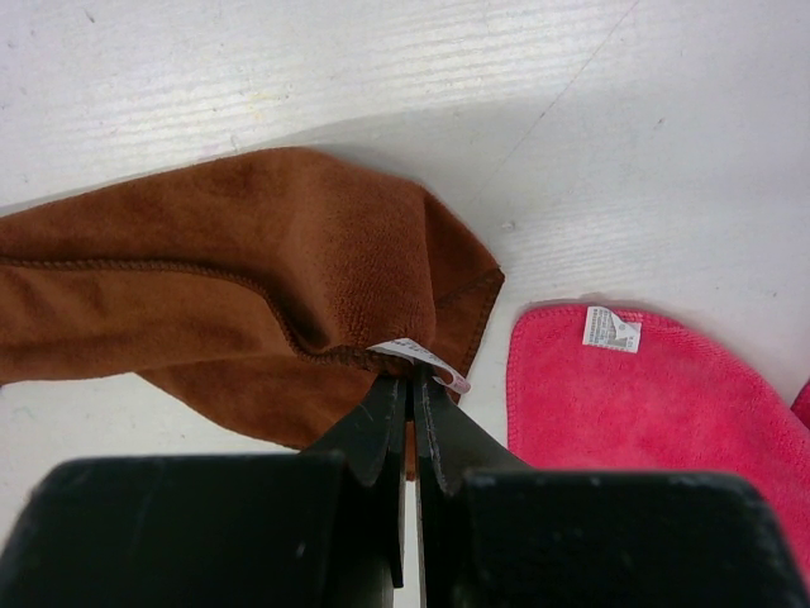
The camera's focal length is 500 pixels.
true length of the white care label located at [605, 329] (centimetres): 2.4
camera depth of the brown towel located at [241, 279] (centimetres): 23.5
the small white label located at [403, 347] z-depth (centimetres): 14.0
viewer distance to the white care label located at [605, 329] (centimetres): 23.3
